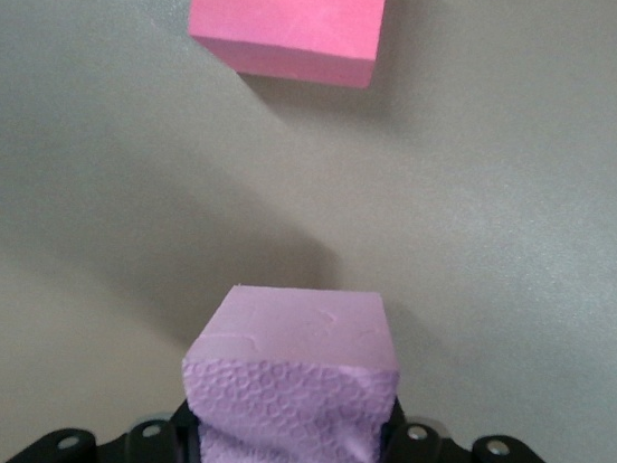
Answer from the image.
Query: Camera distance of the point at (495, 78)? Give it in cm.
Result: 18.8
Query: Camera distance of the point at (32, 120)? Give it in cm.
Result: 20.7
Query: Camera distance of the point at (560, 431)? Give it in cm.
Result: 21.6
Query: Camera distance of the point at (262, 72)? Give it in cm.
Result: 18.8
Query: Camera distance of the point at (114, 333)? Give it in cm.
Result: 22.4
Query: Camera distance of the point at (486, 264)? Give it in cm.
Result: 20.3
